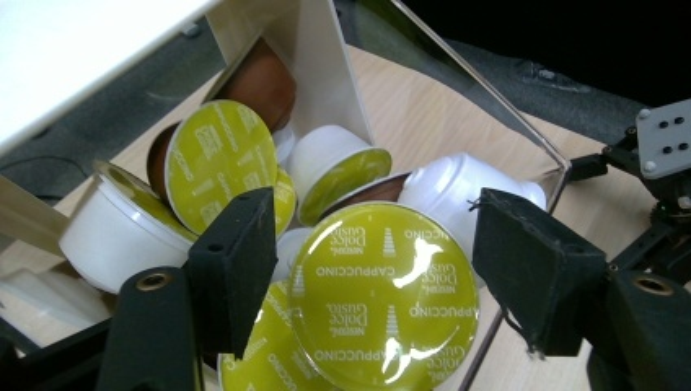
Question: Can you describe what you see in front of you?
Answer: A pile of coffee capsules, some with green printed lids and white bodies and some brown, sits in a clear-sided container. My two black gripper fingers reach in from the bottom of the view. Around it there is a pale wood-look surface and a dark grey floor.

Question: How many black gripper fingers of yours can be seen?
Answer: Two of my black gripper fingers can be seen.

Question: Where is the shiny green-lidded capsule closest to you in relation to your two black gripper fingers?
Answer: Between them

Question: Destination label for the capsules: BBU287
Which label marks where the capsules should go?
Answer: BBU287

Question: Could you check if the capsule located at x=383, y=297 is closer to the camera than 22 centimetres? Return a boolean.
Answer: true

